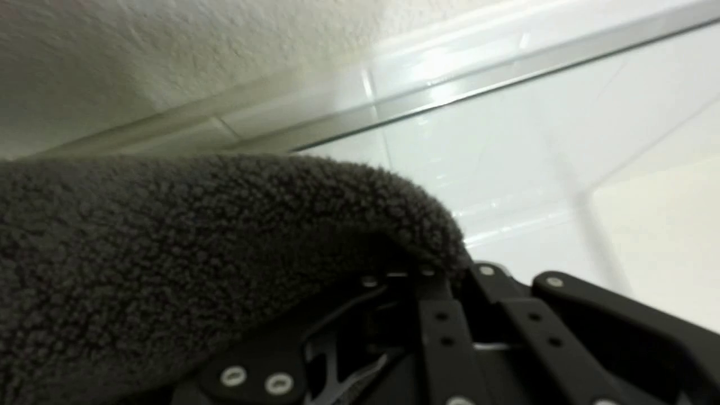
i need the depth for the spot at pixel (360, 109)
(in centimetres)
32.0
What's the camera depth reading for the spot at pixel (46, 82)? (in centimetres)
22.7
Between the spot at pixel (113, 132) and the spot at pixel (502, 362), what's closest to the camera?
spot at pixel (502, 362)
Any idea how far the spot at pixel (46, 82) is from the spot at pixel (117, 137)? (in centimetres)
6.0
Is the spot at pixel (117, 137) or is the spot at pixel (220, 384) the farther one from the camera?
spot at pixel (117, 137)
Give me the range from the camera to the spot at pixel (154, 37). (in centimetres)
21.6
